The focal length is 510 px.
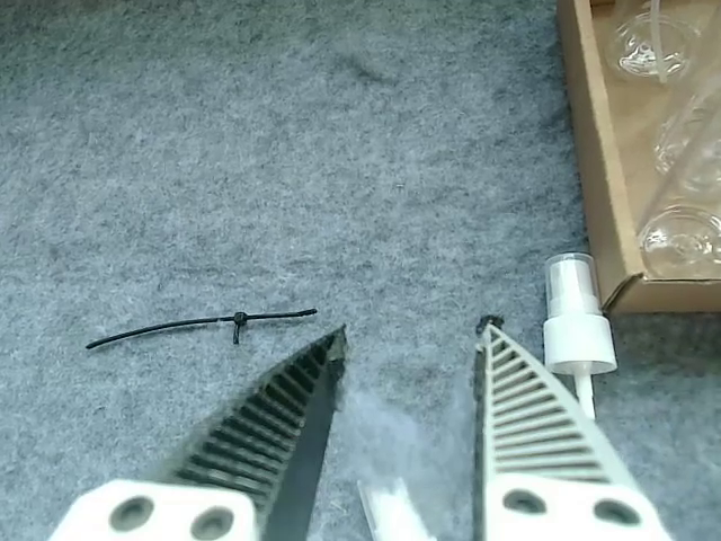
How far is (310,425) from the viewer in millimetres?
109

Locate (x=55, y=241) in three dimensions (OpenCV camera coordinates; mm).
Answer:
(-157, -14, 264)

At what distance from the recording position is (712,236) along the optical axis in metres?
0.193

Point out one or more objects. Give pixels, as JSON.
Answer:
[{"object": "thin black tie", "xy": [239, 319]}]

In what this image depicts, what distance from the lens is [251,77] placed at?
274 millimetres

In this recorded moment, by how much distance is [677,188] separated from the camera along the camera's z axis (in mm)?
202

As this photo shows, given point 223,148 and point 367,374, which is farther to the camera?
point 223,148

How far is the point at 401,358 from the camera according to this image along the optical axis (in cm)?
20.4

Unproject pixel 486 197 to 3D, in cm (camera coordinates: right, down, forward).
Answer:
(5.5, -3.1, 22.0)

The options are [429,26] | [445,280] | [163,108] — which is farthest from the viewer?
[163,108]

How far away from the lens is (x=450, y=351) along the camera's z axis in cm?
20.1

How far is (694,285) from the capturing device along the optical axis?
0.523 feet

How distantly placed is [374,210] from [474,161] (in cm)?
5.0

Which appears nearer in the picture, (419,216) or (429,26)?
(419,216)

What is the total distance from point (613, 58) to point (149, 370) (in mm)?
250

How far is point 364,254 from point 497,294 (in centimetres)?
5.9

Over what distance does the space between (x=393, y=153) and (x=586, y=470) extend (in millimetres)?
179

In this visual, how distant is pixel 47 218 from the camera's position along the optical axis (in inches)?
10.67
